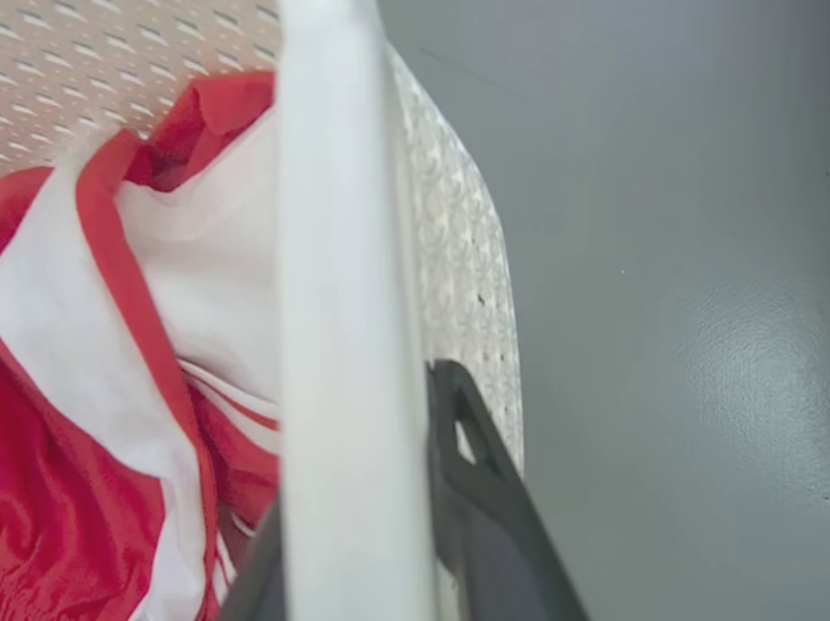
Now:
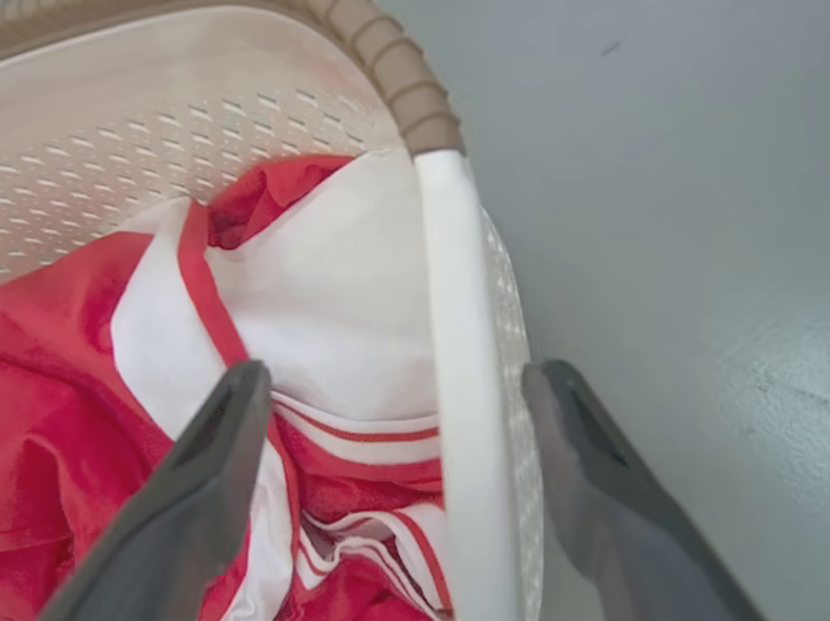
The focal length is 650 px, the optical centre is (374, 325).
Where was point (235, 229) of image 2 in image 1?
[176, 168]
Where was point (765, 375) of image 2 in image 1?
[799, 406]
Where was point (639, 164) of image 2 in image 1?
[670, 138]
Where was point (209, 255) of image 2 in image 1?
[124, 193]
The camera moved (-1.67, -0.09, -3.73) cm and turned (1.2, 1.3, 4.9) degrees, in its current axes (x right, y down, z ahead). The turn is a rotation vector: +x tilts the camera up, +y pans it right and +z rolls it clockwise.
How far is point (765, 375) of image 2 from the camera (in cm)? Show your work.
Match in image 1: (799, 406)
Lens distortion: small
Without the rotation = (799, 406) rotated by (-1.2, -1.3, -4.9) degrees = (785, 383)
Disparity in x = 785 − 765 = 20 px
Pixels from centre = 785 − 374 = 411 px
Depth = (focal length × move right − pixels from centre × move ahead) ÷ disparity = (650 × (-1.67) − 411 × (-3.73)) ÷ 20 = (-1085.5 − (-1533.03)) ÷ 20 = 447.53 ÷ 20 = 22.4 cm
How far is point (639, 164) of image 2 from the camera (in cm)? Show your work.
Match in image 1: (670, 138)
Lens distortion: small
Without the rotation = (670, 138) rotated by (-1.2, -1.3, -4.9) degrees = (635, 131)
Disparity in y = 131 − 164 = -33 px
Pixels from centre = 131 − 325 = -194 px
Depth = (focal length × move down − pixels from centre × move ahead) ÷ disparity = (650 × (-0.09) − (-194) × (-3.73)) ÷ (-33) = (-58.5 − 723.62) ÷ (-33) = -782.12 ÷ (-33) = 23.7 cm
